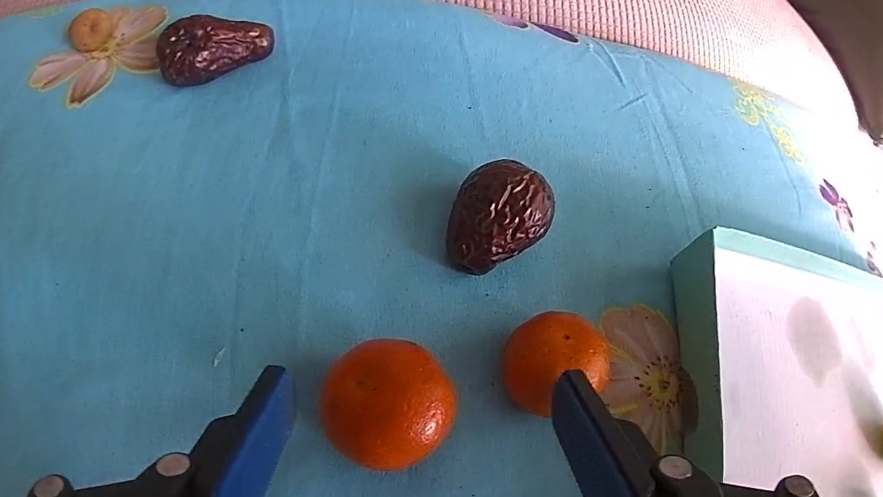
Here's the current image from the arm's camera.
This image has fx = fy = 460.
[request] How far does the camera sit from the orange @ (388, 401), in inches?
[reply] 4.5 inches.
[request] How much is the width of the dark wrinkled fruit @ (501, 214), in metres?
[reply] 0.042 metres.
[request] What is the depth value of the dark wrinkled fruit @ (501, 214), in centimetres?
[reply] 15.4 centimetres.
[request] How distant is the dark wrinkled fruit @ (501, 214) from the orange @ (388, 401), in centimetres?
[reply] 7.3 centimetres.
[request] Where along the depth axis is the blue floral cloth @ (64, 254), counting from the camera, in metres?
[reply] 0.138 metres.
